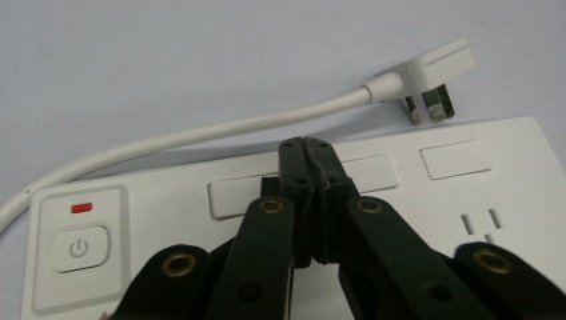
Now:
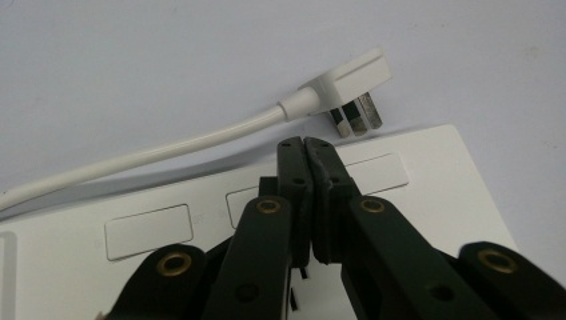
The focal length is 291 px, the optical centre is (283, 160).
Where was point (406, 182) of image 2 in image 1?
[489, 167]
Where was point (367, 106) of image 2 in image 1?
[443, 95]
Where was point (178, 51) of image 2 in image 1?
[255, 32]
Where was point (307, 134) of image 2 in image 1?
[380, 119]
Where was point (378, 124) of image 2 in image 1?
[451, 114]
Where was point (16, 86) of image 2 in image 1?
[106, 55]
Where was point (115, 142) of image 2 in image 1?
[198, 113]
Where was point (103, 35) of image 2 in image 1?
[184, 13]
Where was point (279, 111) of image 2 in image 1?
[364, 93]
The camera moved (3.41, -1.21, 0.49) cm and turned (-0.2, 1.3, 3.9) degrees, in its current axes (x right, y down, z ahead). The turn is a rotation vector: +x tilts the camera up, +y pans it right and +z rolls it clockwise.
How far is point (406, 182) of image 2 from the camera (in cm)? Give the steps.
Same point in image 1: (489, 167)
Lens distortion: small
Without the rotation = (489, 167) rotated by (0.2, -1.3, -3.9) degrees = (479, 152)
Shift in x = 479 − 406 = 73 px
Pixels from centre = 479 − 283 = 196 px
Depth = (focal length × move right − pixels from centre × move ahead) / shift = (291 × 3.41 − 196 × 0.49) / 73 = (992.31 − 96.04) / 73 = 896.27 / 73 = 12.3 cm
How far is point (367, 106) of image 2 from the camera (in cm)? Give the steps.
Same point in image 1: (443, 95)
Lens distortion: small
Without the rotation = (443, 95) rotated by (0.2, -1.3, -3.9) degrees = (430, 84)
Shift in x = 430 − 367 = 63 px
Pixels from centre = 430 − 283 = 147 px
Depth = (focal length × move right − pixels from centre × move ahead) / shift = (291 × 3.41 − 147 × 0.49) / 63 = (992.31 − 72.03) / 63 = 920.28 / 63 = 14.6 cm
